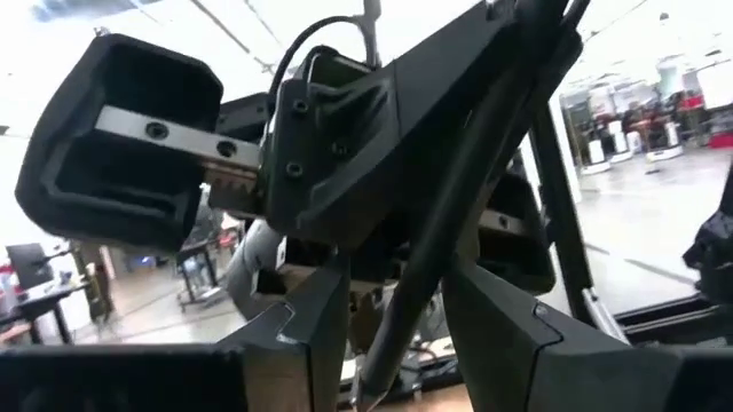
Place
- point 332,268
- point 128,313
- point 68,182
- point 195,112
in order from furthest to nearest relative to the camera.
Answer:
point 128,313
point 195,112
point 68,182
point 332,268

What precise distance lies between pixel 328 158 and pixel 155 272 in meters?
6.824

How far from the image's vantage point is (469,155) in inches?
3.82

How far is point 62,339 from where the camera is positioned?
362.4cm

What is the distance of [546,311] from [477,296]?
14 mm

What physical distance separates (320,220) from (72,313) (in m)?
5.737

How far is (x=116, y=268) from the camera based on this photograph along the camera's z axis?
556.7cm

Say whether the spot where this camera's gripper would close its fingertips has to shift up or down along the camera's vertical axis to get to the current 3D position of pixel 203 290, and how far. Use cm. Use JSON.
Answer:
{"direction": "down", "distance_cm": 123.8}

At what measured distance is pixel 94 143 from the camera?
120mm

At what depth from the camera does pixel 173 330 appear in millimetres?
4499

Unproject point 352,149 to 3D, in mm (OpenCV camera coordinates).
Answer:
(-6, -21, 129)

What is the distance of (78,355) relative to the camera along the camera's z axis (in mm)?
35

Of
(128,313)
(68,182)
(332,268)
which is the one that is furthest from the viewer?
(128,313)

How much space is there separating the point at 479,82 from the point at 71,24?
13.202 feet

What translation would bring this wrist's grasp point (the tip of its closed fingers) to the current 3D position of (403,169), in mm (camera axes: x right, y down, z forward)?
(0, -31, 1)

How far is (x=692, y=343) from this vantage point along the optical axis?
60.9 cm

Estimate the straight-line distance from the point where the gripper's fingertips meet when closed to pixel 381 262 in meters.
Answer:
0.042

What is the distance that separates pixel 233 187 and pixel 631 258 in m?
4.001

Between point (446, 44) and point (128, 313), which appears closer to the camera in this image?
point (446, 44)

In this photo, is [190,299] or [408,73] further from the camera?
[190,299]

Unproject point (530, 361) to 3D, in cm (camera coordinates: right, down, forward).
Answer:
(2.6, 2.4, 5.9)

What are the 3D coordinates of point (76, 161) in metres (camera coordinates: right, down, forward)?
(-0.095, -0.015, 0.119)

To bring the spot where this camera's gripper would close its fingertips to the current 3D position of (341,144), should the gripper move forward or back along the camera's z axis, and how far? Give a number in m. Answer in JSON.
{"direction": "forward", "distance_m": 0.019}

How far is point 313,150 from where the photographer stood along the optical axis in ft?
0.411

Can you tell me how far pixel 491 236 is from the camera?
0.455 feet

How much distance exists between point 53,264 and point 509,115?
4.913 m
